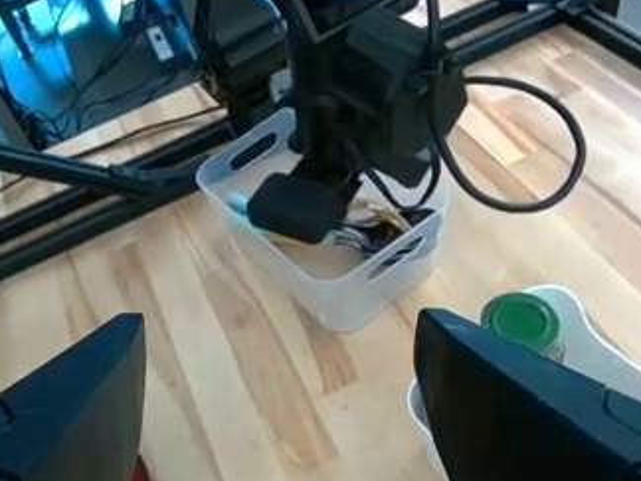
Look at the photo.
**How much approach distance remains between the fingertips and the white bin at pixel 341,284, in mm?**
Around 355 mm.

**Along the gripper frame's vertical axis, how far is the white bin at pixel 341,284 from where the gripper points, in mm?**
151 mm down.

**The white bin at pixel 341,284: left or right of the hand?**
Right.

